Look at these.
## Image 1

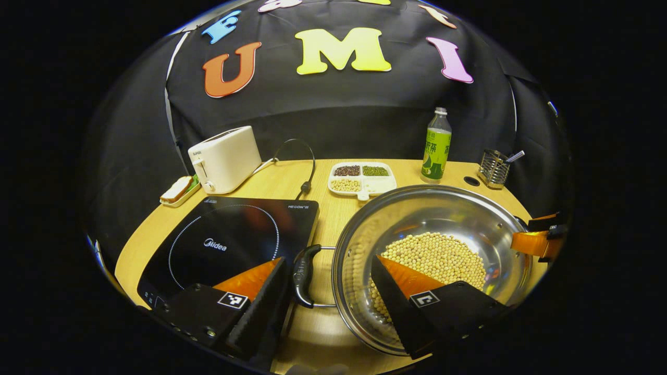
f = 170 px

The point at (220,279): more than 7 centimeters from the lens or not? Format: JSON {"answer": true}
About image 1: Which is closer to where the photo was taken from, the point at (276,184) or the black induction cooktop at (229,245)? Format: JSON {"answer": "black induction cooktop at (229,245)"}
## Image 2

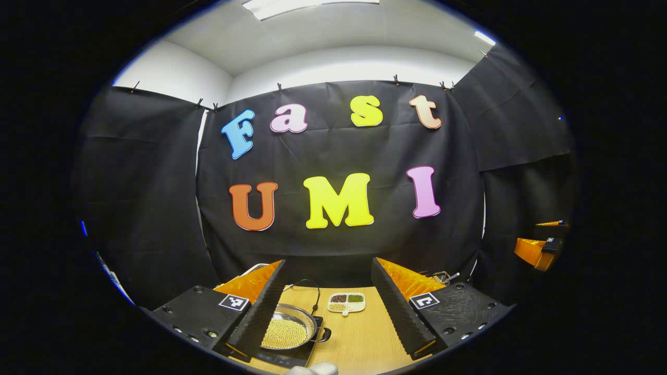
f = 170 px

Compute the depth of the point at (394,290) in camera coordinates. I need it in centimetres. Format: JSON {"answer_cm": 8.1}
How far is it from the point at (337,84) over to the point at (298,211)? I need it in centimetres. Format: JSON {"answer_cm": 90.8}
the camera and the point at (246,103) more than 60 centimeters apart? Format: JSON {"answer": true}
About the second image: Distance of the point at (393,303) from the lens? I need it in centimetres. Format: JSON {"answer_cm": 7.7}
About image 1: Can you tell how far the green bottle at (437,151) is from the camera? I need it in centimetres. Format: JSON {"answer_cm": 29.8}
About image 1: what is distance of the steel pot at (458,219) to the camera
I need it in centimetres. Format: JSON {"answer_cm": 19.9}
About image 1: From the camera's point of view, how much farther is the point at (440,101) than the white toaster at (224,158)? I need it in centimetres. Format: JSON {"answer_cm": 10.4}
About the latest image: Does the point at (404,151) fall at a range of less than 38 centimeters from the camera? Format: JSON {"answer": false}
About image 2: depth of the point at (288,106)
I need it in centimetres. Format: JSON {"answer_cm": 84.8}
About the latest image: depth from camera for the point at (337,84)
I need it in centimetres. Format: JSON {"answer_cm": 84.9}
